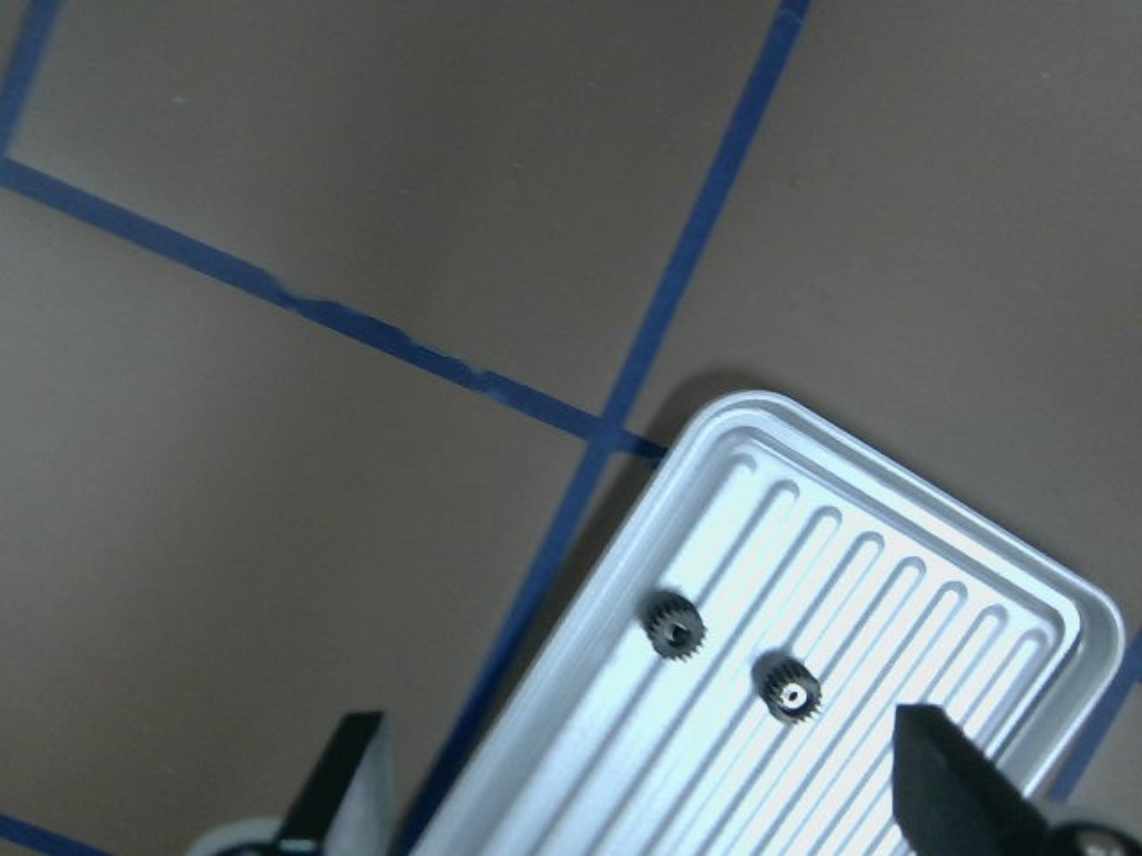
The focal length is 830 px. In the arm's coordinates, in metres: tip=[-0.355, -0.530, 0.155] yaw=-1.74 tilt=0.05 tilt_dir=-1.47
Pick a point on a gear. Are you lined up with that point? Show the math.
Gear: pixel (675, 628)
Going straight down, the gripper lands at: (586, 537)
Error right in the image ≈ 0.033 m
Error up in the image ≈ -0.035 m
Image right, in the arm's axes = (cos(yaw), sin(yaw)) = (cos(-1.74), sin(-1.74)) = (-0.168, -0.986)
Image up, in the arm's axes = (-sin(yaw), cos(yaw)) = (0.986, -0.168)
Move = error right * image right + error up * image up = 0.033 * (-0.168, -0.986) + (-0.035) * (0.986, -0.168) = (-0.040, -0.027) m
Target = tip + move = (-0.355, -0.530) + (-0.040, -0.027) = (-0.395, -0.557) m
Distance to move = sqrt((-0.040)^2 + (-0.027)^2) = 0.048 m
Lined up (within 0.02 m)? 0.048 >= 0.02, so no
